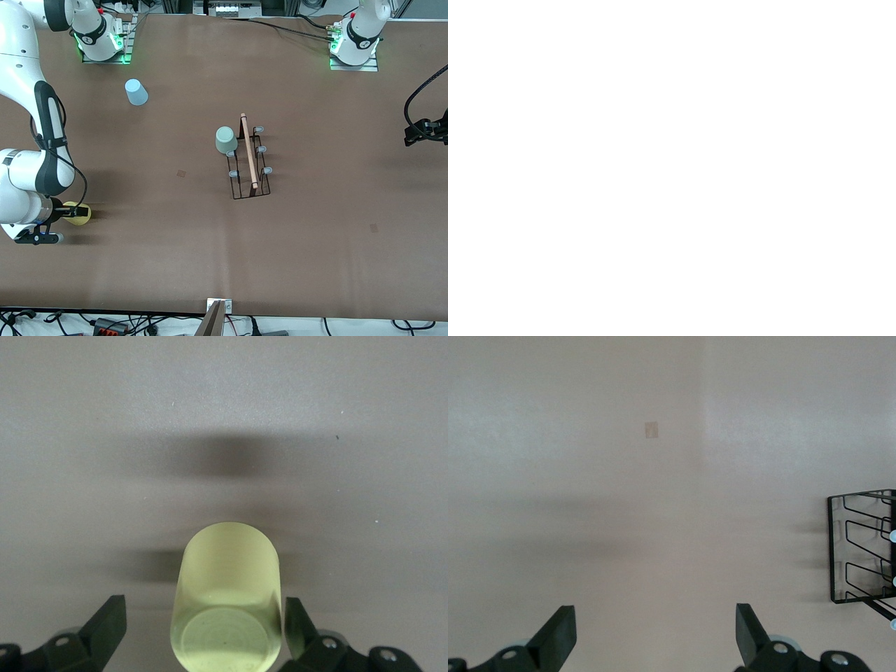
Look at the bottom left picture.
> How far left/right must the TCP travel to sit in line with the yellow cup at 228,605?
right: 0.012 metres
